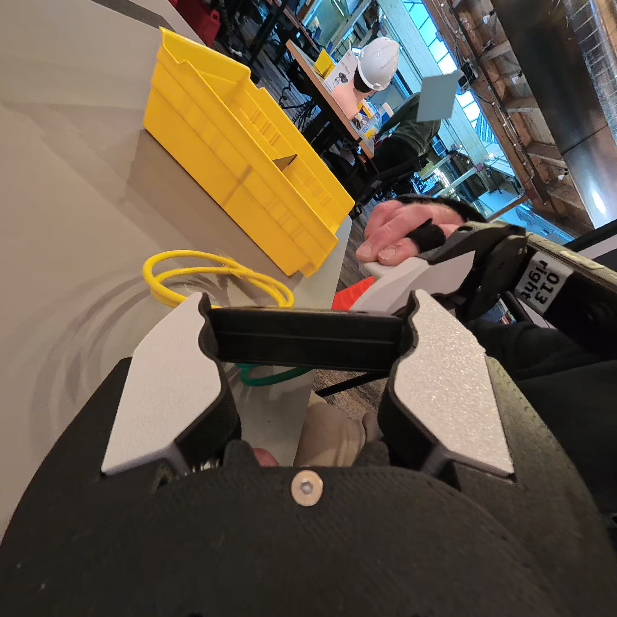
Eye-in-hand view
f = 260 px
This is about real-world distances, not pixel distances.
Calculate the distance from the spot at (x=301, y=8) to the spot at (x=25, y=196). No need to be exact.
6.88 metres

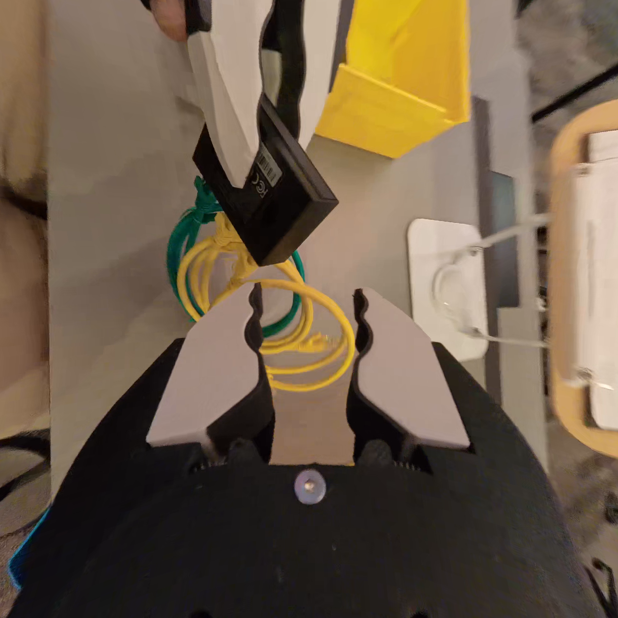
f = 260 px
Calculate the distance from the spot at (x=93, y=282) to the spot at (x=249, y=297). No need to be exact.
0.21 metres

